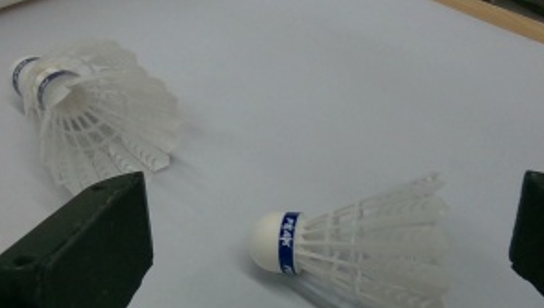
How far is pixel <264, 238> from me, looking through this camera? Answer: I'd say 16.3 cm.
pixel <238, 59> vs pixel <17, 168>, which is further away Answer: Pixel <238, 59> lies farther out.
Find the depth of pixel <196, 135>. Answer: I'd estimate 23.1 cm.
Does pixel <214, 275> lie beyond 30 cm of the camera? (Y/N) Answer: N
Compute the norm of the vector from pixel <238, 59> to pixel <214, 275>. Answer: I'd say 16.4 cm.
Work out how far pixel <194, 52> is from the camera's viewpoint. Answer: That's 29.0 cm.
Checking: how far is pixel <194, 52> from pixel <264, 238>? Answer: Somewhere around 17.3 cm.
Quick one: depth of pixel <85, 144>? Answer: The depth is 22.0 cm.
